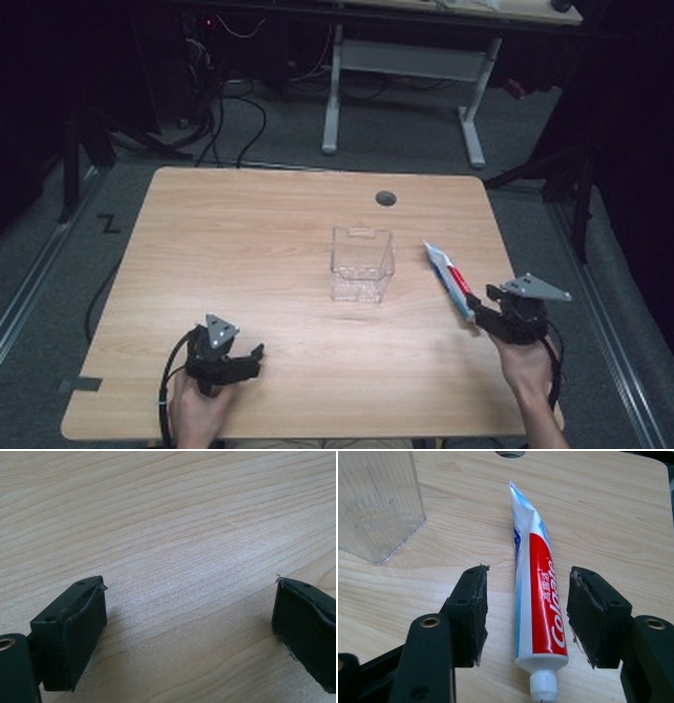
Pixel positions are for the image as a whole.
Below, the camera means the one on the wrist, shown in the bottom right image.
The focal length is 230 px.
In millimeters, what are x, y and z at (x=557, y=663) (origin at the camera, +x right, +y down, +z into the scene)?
(34, 57, 148)

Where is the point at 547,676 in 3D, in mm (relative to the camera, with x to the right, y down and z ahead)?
(27, 64, 147)

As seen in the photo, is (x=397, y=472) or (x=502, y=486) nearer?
(x=397, y=472)

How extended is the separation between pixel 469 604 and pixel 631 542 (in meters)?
0.247

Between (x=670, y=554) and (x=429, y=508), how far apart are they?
0.285 metres

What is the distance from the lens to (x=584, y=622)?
0.088 metres

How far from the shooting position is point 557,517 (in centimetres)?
27.9

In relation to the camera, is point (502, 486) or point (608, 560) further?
point (502, 486)

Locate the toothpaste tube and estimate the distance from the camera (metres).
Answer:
(537, 593), 0.169 metres

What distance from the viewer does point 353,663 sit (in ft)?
0.190

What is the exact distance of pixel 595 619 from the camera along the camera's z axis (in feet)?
0.259

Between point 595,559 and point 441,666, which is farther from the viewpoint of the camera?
point 595,559

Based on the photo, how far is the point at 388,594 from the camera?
208 mm

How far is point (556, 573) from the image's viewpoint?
230 millimetres

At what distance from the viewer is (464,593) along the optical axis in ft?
0.268

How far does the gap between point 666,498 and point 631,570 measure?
16.0 centimetres

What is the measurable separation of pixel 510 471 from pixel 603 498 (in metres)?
0.137

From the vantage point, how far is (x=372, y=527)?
19.3 cm
